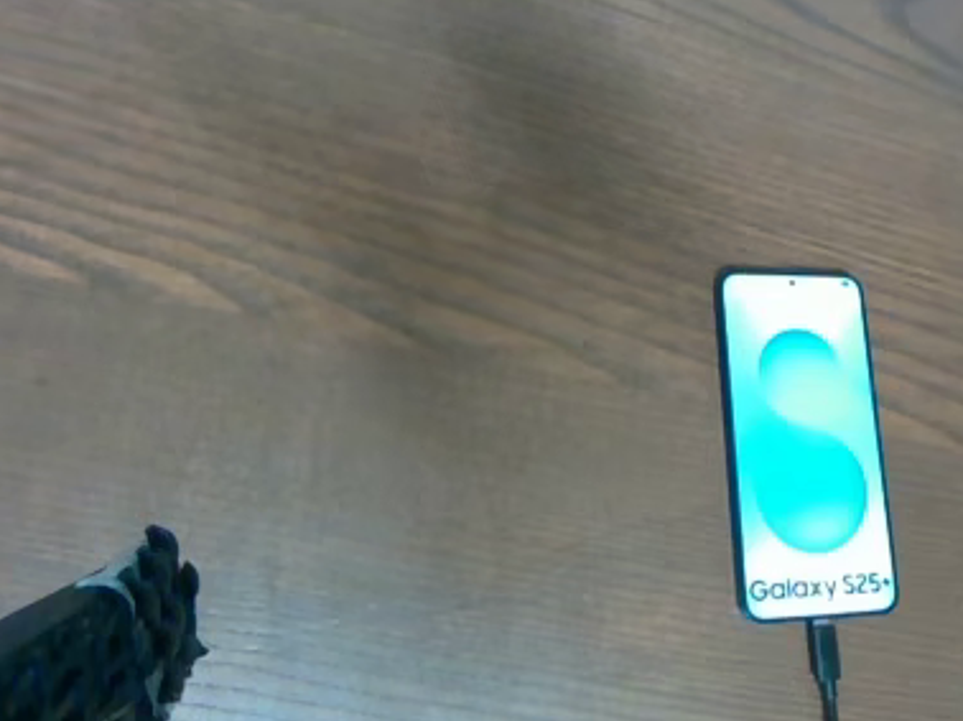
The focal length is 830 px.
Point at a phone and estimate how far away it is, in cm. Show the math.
Location: (813, 538)
Edges: (794, 271), (819, 616)
Apparent span = sqrt((819 - 794)^2 + (616 - 271)^2) = 346 px
True span: about 15.8 cm
Distance from the camera = focal length * true span / apparent span = 830 * 15.8 / 346 = 37.9 cm
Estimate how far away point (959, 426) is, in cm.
41.3
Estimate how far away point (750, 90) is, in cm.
43.1
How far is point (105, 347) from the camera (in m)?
0.32
